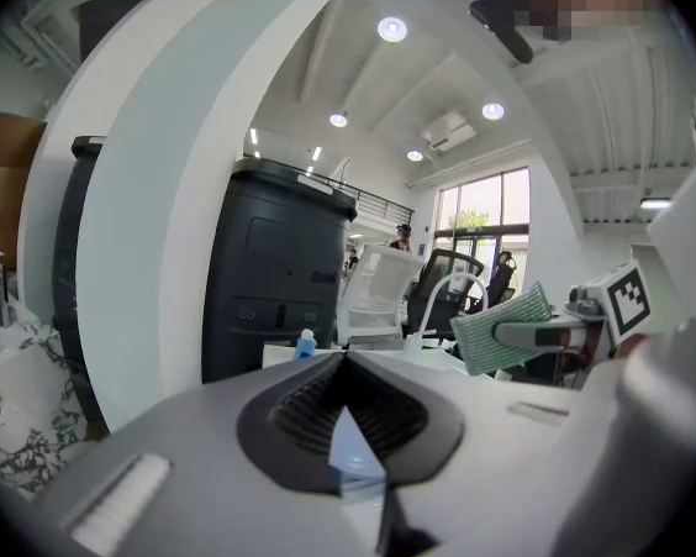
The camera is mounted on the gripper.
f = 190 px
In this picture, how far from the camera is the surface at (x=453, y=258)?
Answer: The camera depth at the surface at (x=453, y=258) is 105.7 cm.
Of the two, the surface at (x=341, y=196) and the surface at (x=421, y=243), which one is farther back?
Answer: Out of the surface at (x=341, y=196) and the surface at (x=421, y=243), the one further from the camera is the surface at (x=421, y=243).
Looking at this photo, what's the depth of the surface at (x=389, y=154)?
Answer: Judging by eye, the surface at (x=389, y=154) is 567.0 cm from the camera.
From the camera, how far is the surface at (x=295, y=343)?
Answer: The surface at (x=295, y=343) has a depth from the camera of 65.9 cm.
